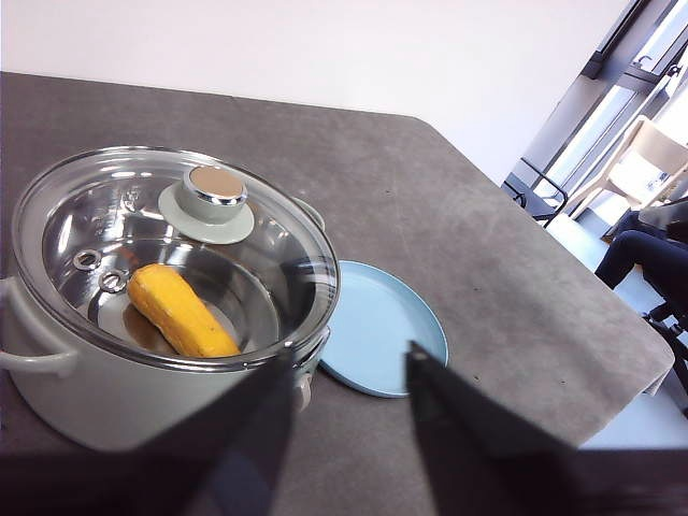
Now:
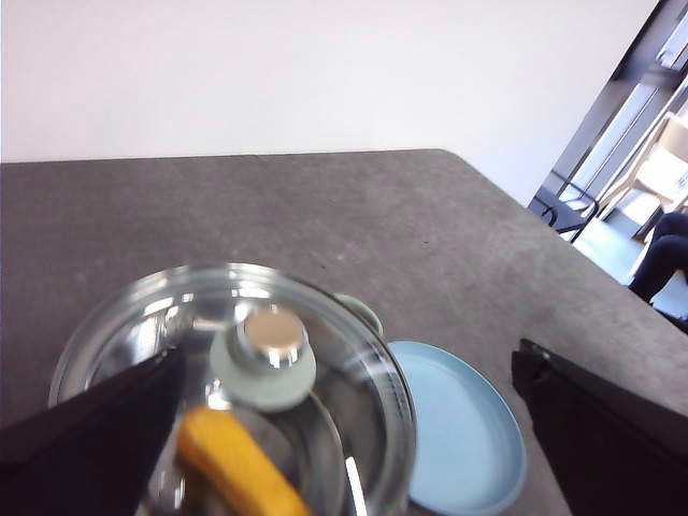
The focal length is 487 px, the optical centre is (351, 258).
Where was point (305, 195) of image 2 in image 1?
[276, 136]
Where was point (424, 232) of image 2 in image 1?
[386, 183]
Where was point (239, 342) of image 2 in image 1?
[185, 188]
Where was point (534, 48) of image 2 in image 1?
[509, 28]
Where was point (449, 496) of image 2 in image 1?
[375, 385]
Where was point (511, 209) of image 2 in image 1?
[473, 175]
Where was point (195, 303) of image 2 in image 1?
[152, 183]
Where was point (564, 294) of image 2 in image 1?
[512, 250]
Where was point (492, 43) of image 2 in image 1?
[468, 16]
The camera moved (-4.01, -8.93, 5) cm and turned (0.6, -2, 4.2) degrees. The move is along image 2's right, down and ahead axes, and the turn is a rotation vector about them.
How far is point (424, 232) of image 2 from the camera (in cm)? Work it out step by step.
Same point in image 1: (386, 183)
Lens distortion: small
Without the rotation = (386, 183) rotated by (-0.6, 2, -4.2) degrees = (398, 185)
Disparity in y = 185 − 232 = -47 px
Pixels from centre = 185 − 258 = -73 px
Depth = (focal length × move down − pixels from centre × move ahead) / disparity = (487 × (-8.93) − (-73) × 5) / (-47) = (-4348.91 − (-365)) / (-47) = -3983.91 / (-47) = 84.8 cm
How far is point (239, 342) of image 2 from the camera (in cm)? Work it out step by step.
Same point in image 1: (185, 188)
Lens distortion: small
Without the rotation = (185, 188) rotated by (-0.6, 2, -4.2) degrees = (200, 206)
Disparity in y = 206 − 342 = -136 px
Pixels from centre = 206 − 258 = -52 px
Depth = (focal length × move down − pixels from centre × move ahead) / disparity = (487 × (-8.93) − (-52) × 5) / (-136) = (-4348.91 − (-260)) / (-136) = -4088.91 / (-136) = 30.1 cm
